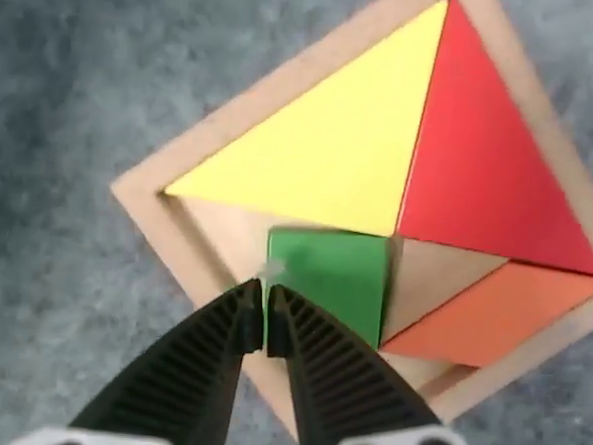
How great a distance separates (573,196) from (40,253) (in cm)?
16.9

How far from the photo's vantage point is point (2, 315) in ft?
0.484

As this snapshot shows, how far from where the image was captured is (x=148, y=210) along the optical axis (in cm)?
13.5

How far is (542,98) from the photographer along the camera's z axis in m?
0.138

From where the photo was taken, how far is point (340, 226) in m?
0.140

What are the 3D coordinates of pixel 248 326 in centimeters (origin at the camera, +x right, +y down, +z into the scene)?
(-1.2, 2.5, 11.1)

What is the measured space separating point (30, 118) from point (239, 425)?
12.0 cm

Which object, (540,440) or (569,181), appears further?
(540,440)

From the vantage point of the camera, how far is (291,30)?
14.0cm

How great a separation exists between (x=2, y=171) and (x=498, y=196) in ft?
0.501

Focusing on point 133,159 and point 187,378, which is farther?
point 133,159

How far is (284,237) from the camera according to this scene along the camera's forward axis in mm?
138

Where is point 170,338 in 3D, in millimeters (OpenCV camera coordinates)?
(-27, 25, 98)

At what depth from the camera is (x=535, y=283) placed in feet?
0.482

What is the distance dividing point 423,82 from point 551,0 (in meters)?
0.051

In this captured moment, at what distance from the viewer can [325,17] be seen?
0.140m

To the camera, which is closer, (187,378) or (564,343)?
(187,378)

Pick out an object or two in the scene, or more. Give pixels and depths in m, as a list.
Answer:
- green square (336,279): 0.141 m
- yellow triangle (341,175): 0.137 m
- tray (154,198): 0.134 m
